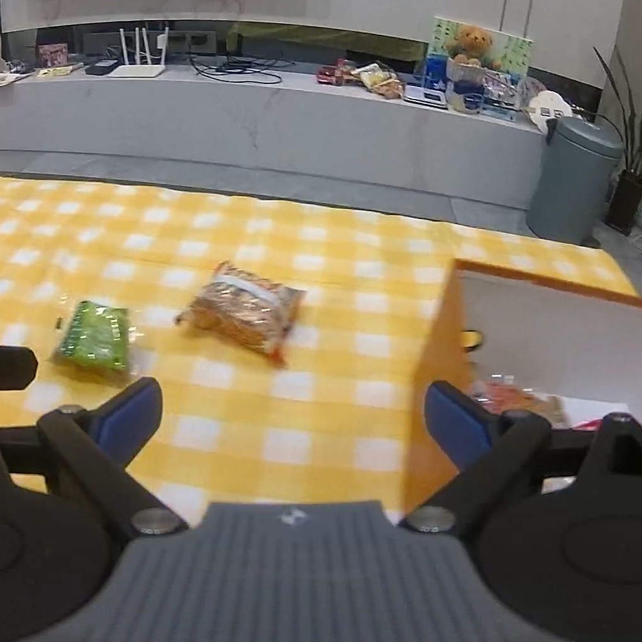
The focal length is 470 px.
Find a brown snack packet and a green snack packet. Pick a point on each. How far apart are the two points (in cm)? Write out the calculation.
Brown snack packet: pixel (246, 310), depth ≈ 36.5 cm
Green snack packet: pixel (96, 335), depth ≈ 32.7 cm
Offset in the image plane ≈ 11.2 cm
Depth offset = 36.5 - 32.7 = 3.8 cm
Straight-line distance = sqrt(offset in the image plane^2 + depth offset^2) = sqrt(11.2^2 + 3.8^2) = 11.8 cm
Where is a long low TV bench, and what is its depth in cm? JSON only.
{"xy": [240, 122], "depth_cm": 152.0}
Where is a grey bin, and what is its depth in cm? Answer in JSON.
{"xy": [572, 178], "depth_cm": 126.6}
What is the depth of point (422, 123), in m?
1.44
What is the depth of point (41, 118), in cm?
157.1
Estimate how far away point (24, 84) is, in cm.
149.2
